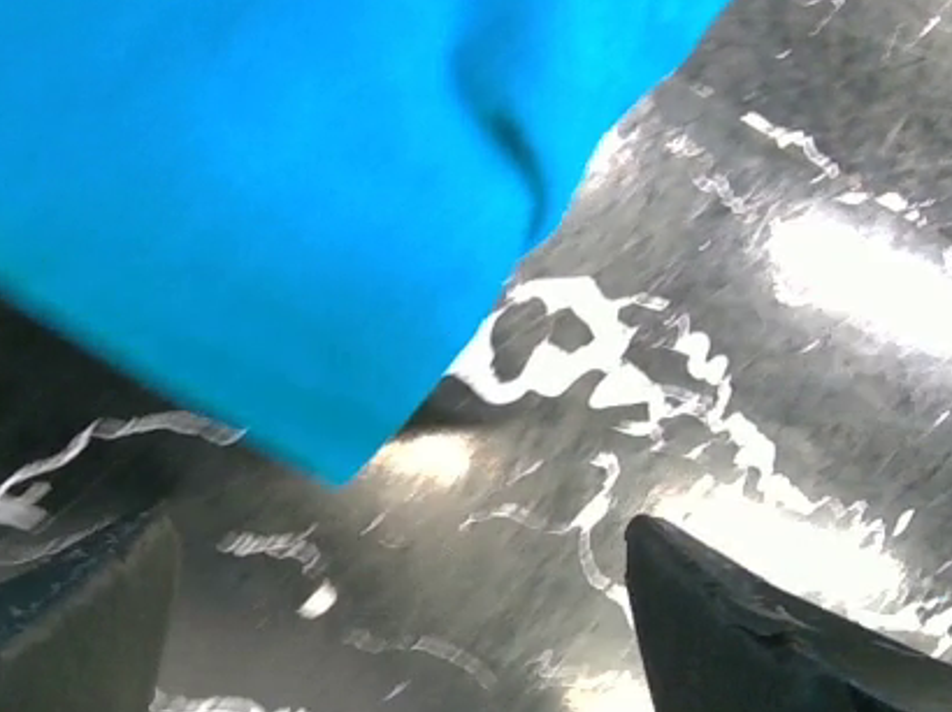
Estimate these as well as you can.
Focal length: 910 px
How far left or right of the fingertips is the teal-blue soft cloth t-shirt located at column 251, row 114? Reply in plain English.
Probably 17 millimeters left.

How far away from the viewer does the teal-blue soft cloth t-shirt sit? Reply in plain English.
I'd estimate 106 millimeters.

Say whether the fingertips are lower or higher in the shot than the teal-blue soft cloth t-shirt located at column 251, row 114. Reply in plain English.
In the shot, the fingertips appear lower than the teal-blue soft cloth t-shirt located at column 251, row 114.

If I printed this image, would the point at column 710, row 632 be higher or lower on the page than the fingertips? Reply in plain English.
In the image, the point at column 710, row 632 appears lower than the fingertips.

